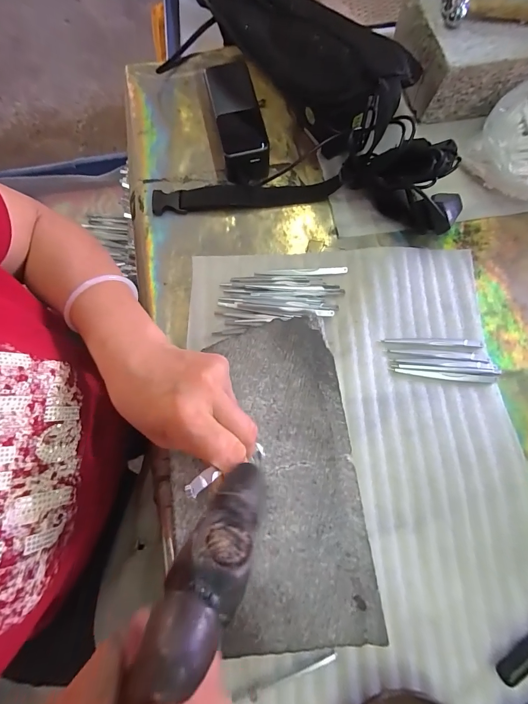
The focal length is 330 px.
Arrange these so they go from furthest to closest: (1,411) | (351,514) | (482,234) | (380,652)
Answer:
(482,234) > (380,652) > (351,514) > (1,411)

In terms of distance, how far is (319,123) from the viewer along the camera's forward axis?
0.348 meters

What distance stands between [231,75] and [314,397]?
0.383 meters

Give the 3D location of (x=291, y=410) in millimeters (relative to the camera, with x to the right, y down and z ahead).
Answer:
(24, 46, 290)

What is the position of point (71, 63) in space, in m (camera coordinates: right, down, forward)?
(-0.666, -1.005, 1.001)

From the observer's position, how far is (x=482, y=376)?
34.3 cm

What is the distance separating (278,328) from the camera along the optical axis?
298mm

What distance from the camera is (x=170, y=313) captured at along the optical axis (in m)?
0.361

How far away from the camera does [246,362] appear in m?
0.295

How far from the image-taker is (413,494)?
33.3cm

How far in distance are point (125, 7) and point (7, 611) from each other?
1.733 metres

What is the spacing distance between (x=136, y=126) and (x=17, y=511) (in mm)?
426

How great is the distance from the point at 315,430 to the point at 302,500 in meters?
0.054

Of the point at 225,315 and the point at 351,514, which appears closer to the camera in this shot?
the point at 351,514

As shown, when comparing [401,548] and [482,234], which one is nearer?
[401,548]

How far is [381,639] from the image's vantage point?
10.75 inches

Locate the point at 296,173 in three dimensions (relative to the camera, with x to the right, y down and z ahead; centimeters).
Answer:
(4.1, -22.5, 37.7)

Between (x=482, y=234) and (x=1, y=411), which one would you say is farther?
(x=482, y=234)

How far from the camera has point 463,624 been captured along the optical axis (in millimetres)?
322

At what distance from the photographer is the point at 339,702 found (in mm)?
313

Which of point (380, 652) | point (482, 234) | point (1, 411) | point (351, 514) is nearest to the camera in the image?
point (1, 411)

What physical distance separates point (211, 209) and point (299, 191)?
0.110 meters

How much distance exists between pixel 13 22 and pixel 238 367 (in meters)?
1.747
